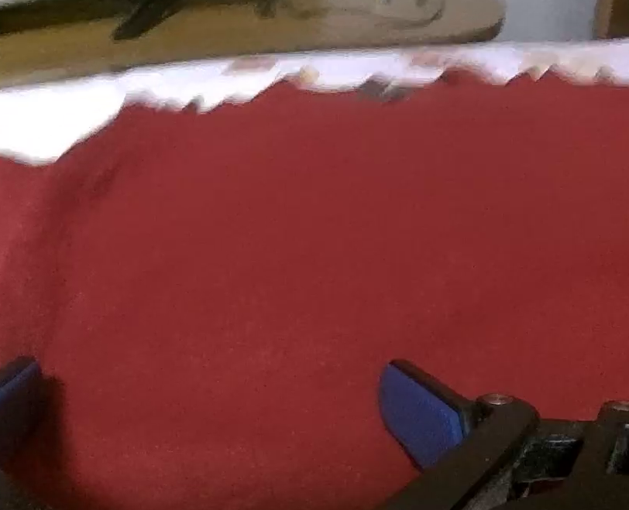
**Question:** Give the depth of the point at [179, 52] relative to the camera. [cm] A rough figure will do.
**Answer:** About 65 cm.

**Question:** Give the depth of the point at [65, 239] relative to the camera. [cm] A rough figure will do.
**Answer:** About 20 cm.

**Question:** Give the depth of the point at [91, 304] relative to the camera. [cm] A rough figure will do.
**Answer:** About 18 cm.

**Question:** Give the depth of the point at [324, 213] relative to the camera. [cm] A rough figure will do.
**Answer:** About 23 cm.

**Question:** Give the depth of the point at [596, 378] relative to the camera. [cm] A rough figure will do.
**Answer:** About 17 cm.

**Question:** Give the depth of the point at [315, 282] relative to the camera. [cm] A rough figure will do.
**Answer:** About 20 cm.

